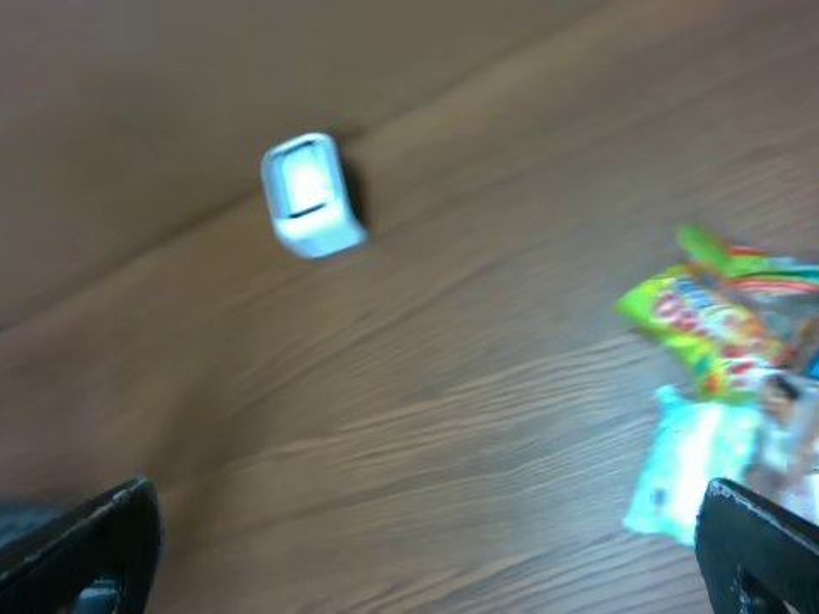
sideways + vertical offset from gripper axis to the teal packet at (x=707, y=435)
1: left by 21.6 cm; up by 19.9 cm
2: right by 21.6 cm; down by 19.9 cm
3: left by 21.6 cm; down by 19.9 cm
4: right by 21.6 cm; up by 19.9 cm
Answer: 2
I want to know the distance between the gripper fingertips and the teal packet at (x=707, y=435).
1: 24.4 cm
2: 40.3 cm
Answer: 2
